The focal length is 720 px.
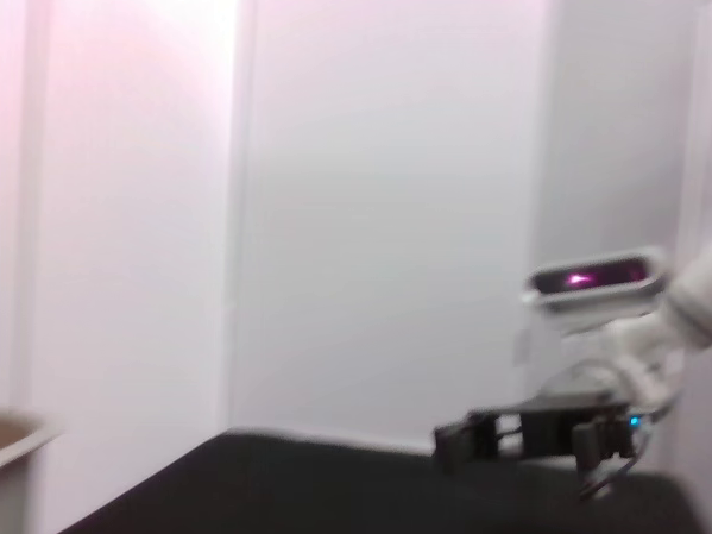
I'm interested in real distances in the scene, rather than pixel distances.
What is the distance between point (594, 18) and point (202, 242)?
56.4 centimetres

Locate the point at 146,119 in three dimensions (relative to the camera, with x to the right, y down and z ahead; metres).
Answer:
(-0.218, -0.154, 0.757)

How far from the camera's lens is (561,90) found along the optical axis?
0.938 m

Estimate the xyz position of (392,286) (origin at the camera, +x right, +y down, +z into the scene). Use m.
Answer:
(0.046, 0.024, 0.910)

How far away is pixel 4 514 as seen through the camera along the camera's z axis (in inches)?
10.57

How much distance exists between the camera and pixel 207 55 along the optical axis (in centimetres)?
87.5

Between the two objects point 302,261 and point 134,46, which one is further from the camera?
point 302,261

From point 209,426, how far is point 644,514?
0.510m

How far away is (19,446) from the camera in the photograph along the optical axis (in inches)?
10.88

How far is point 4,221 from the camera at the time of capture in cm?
57.4

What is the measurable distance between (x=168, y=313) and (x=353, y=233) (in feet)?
0.835

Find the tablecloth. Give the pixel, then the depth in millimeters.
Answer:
(326,498), 728 millimeters

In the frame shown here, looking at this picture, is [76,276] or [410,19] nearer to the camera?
[76,276]

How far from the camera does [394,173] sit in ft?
3.011

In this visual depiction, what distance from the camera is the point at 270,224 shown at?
3.088 feet

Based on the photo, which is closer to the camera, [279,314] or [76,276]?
[76,276]

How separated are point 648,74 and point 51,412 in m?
0.787

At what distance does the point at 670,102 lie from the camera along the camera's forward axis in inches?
36.34
